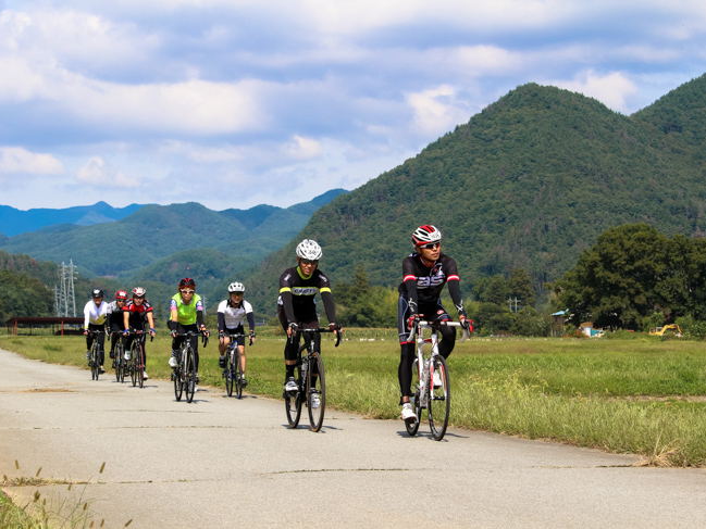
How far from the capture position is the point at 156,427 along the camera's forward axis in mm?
10268

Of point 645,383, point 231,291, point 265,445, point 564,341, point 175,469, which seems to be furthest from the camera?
point 564,341

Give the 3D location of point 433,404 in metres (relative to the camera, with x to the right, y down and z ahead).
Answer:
(1.00, 1.74, 10.98)

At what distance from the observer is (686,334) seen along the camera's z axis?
229 feet

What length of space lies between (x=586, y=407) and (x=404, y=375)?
7.73ft

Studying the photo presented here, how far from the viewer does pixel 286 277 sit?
10.6m

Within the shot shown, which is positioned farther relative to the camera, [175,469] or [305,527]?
[175,469]

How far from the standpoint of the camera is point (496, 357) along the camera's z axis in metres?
38.5

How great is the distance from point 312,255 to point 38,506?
17.8 ft

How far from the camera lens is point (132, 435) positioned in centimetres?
944

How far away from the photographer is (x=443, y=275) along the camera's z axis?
9533mm

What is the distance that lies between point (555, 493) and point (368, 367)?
77.9 ft

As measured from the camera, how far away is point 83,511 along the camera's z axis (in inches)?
195

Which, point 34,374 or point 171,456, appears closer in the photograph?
point 171,456

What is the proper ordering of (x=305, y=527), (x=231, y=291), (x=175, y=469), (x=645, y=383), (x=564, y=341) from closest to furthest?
1. (x=305, y=527)
2. (x=175, y=469)
3. (x=231, y=291)
4. (x=645, y=383)
5. (x=564, y=341)

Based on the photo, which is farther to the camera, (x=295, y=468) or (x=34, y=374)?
(x=34, y=374)

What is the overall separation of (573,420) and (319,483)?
4.08 meters

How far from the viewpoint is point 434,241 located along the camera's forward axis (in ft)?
30.9

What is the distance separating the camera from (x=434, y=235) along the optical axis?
9477mm

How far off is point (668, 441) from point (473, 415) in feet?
9.78

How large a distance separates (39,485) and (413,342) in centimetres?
445

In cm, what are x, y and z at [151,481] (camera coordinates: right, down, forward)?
(-149, 161, 654)

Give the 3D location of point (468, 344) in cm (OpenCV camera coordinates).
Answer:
(867, 606, 6664)
